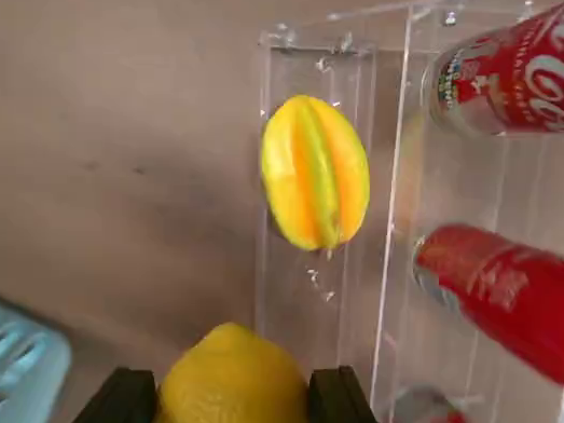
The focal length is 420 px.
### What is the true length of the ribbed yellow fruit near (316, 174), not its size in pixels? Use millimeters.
100 millimeters

